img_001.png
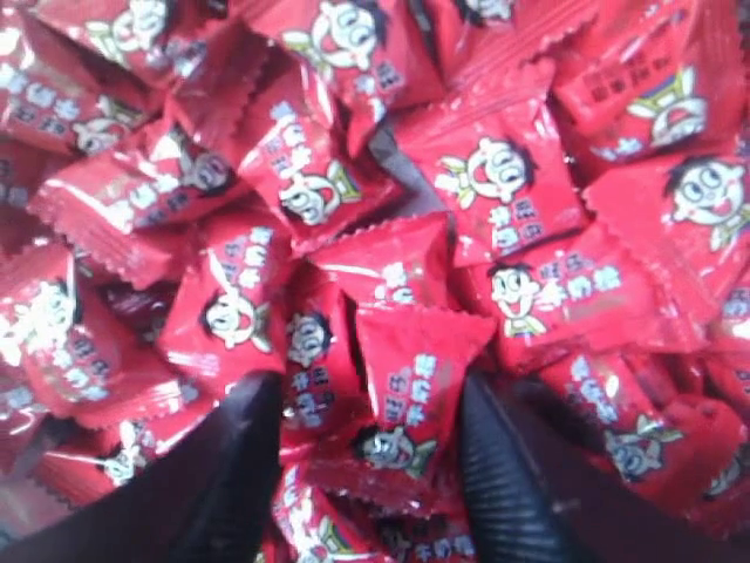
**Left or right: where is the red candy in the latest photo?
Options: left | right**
left

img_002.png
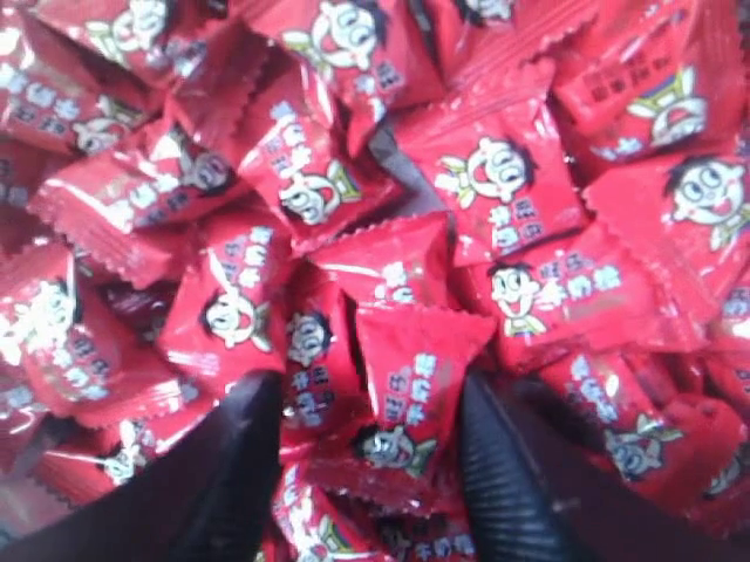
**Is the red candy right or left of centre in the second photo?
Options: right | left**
left

